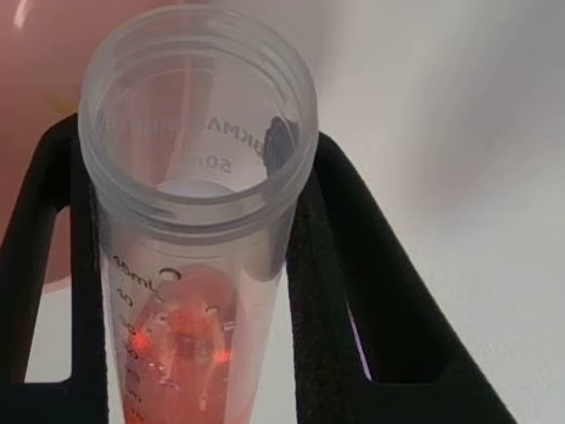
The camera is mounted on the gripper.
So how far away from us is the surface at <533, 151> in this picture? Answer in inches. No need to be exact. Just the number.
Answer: 10
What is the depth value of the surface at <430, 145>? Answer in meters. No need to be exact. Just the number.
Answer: 0.27
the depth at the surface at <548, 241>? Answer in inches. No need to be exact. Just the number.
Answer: 11
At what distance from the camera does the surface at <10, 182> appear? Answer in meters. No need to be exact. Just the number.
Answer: 0.29
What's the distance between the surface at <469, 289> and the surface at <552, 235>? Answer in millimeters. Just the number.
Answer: 31
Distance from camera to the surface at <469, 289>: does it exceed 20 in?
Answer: no
